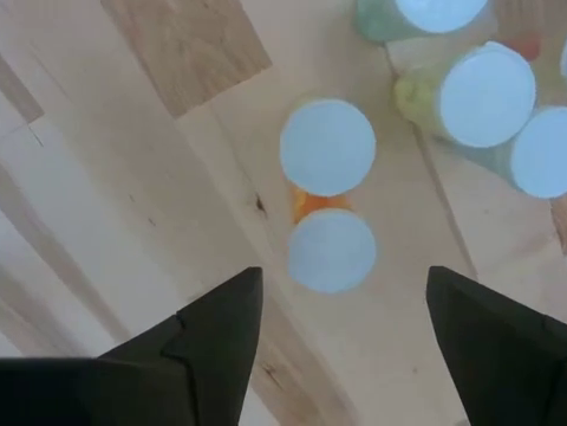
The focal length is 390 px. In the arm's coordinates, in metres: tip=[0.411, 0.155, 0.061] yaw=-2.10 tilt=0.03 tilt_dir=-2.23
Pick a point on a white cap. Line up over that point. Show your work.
White cap: pixel (327, 140)
Spot straight below the gripper: (345, 267)
Gap right in the picture ≈ -0.006 m
Gap up in the picture ≈ 0.038 m
Picture right, in the arm's axes = (cos(yaw), sin(yaw)) = (cos(-2.10), sin(-2.10)) = (-0.505, -0.863)
Picture up, in the arm's axes = (-sin(yaw), cos(yaw)) = (0.863, -0.505)
Move = gap right × picture right + gap up × picture up = -0.006 × (-0.505, -0.863) + 0.038 × (0.863, -0.505) = (0.036, -0.014) m
New position = tip + move = (0.411, 0.155) + (0.036, -0.014) = (0.447, 0.141) m
Length of the move = √(0.036² + (-0.014)²) = 0.039 m
Lined up before the move (within 0.02 m)? 0.039 ≥ 0.02, so no
